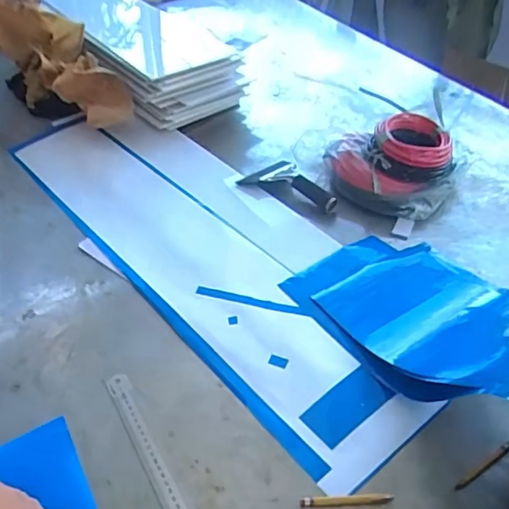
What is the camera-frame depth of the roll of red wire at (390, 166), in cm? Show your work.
Edge pixels: (327, 164), (456, 165)
Real size across the line of sight ≈ 23.1 cm
Size in pixels = √((456 − 327)² + (165 − 164)²) = 129 px
Focal length ≈ 530 px
Depth = focal length × real size ÷ size in pixels = 530 × 23.1 ÷ 129 = 94.9 cm
